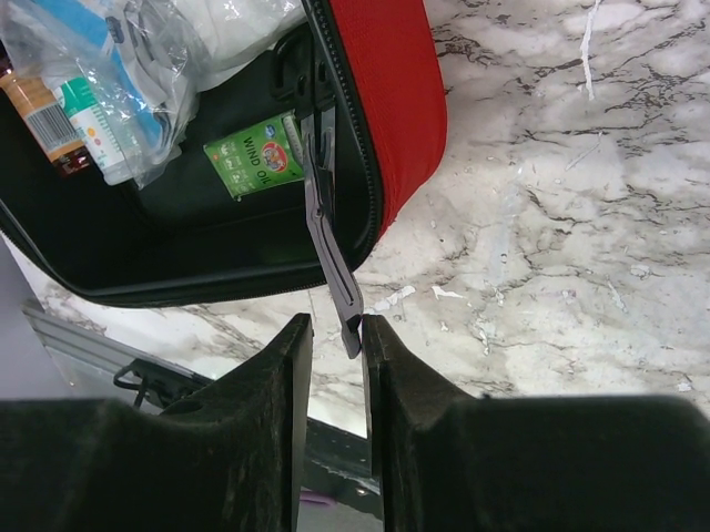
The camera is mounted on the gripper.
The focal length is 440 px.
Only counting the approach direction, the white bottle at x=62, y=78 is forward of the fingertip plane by 5.3 inches.
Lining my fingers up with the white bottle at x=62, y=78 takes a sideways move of 5.5 inches left.
